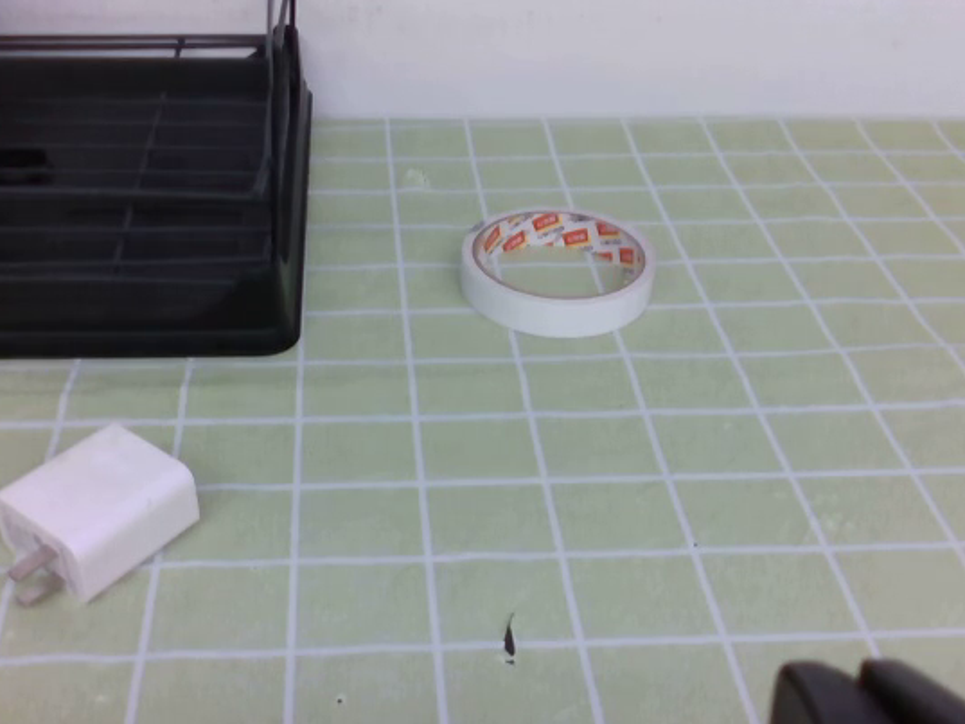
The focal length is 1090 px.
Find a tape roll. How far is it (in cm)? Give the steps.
Pixel: (513, 308)
Edge pixels: (460, 269), (652, 277)
Apparent size = √((652 − 460)² + (277 − 269)²) = 192 px
Physical size ≈ 9.0 cm
Distance from the camera = focal length × physical size ÷ apparent size = 1090 × 9.0 ÷ 192 = 51.1 cm
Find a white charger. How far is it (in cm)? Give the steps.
Pixel: (114, 498)
Edge pixels: (56, 458), (126, 571)
Apparent size = √((126 − 56)² + (571 − 458)²) = 133 px
Physical size ≈ 4.8 cm
Distance from the camera = focal length × physical size ÷ apparent size = 1090 × 4.8 ÷ 133 = 39.3 cm
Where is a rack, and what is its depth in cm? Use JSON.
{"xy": [97, 193], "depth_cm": 46.8}
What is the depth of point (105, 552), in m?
0.365
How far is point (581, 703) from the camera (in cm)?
35.1
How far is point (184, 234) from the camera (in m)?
0.486
